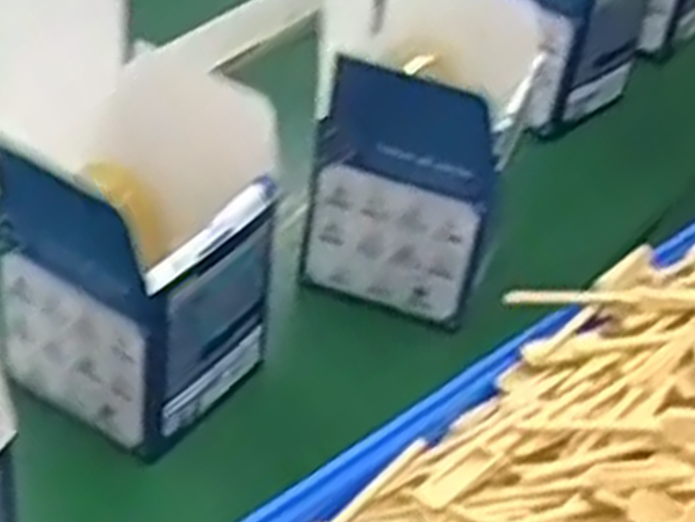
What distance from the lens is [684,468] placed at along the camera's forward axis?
46.4 centimetres

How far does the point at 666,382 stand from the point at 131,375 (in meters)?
0.209

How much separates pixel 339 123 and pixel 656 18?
1.074 feet

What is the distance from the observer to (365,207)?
55.9 cm

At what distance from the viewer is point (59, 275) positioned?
18.57 inches

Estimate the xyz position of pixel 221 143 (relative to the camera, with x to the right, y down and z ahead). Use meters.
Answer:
(-0.049, -0.046, 0.499)

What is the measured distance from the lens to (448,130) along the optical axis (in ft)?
1.719

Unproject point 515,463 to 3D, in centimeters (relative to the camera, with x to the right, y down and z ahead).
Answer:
(6.4, 7.7, 48.3)

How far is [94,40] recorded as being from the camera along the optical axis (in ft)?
1.607

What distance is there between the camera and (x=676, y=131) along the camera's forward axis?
85.1cm

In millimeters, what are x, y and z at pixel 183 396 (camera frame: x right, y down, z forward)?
(-65, 54, 498)

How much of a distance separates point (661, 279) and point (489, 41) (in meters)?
0.129

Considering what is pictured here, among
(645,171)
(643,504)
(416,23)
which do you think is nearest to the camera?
(643,504)

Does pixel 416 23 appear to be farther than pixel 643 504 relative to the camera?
Yes

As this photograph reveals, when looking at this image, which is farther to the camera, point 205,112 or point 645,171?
point 645,171

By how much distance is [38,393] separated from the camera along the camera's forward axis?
51.2 centimetres

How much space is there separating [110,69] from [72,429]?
0.476ft

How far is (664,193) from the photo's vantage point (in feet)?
2.774

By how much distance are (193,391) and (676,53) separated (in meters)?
0.487

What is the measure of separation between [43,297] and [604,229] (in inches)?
17.79

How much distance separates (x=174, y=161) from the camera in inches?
19.92

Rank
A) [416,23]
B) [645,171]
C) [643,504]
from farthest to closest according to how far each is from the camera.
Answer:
[645,171], [416,23], [643,504]
